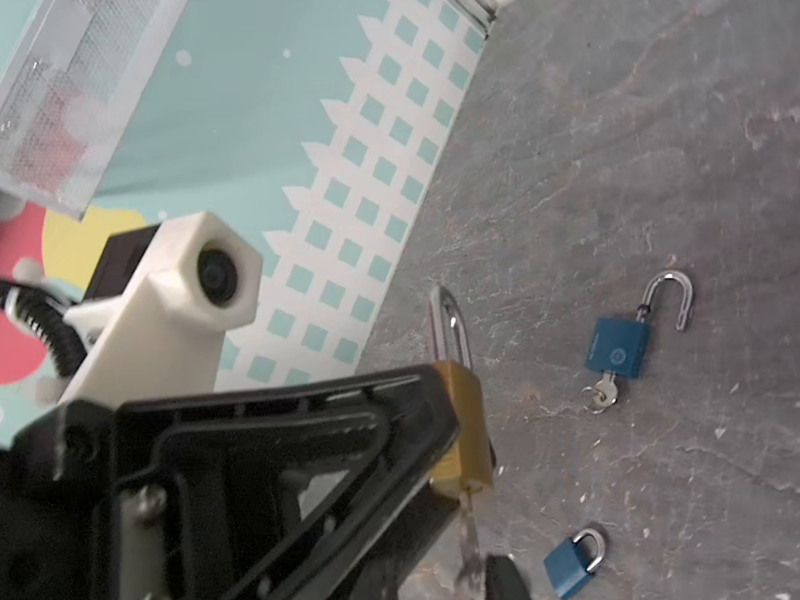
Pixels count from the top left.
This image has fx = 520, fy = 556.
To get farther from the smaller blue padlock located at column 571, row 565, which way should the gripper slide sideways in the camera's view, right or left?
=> Left
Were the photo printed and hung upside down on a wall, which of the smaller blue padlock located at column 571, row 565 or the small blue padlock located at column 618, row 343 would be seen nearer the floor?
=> The small blue padlock
